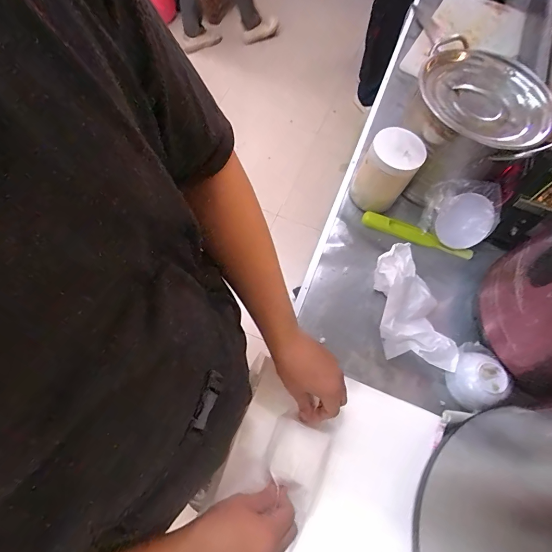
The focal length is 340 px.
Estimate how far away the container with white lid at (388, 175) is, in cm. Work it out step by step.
Edge pixels: (413, 133), (357, 207)
Real size ≈ 17.1 cm
Size in the image = √((413 − 357)² + (207 − 133)²) = 93 px
Depth = focal length × real size ÷ size in the image = 340 × 17.1 ÷ 93 = 62.5 cm
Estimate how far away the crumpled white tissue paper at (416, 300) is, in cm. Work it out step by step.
Edge pixels: (393, 244), (452, 373)
Real size ≈ 22.3 cm
Size in the image = √((452 − 393)² + (373 − 244)²) = 142 px
Depth = focal length × real size ÷ size in the image = 340 × 22.3 ÷ 142 = 53.4 cm
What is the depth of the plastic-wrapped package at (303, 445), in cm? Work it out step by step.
Edge pixels: (296, 412), (274, 481)
Real size ≈ 9.9 cm
Size in the image = √((296 − 274)² + (481 − 412)²) = 72 px
Depth = focal length × real size ÷ size in the image = 340 × 9.9 ÷ 72 = 46.8 cm
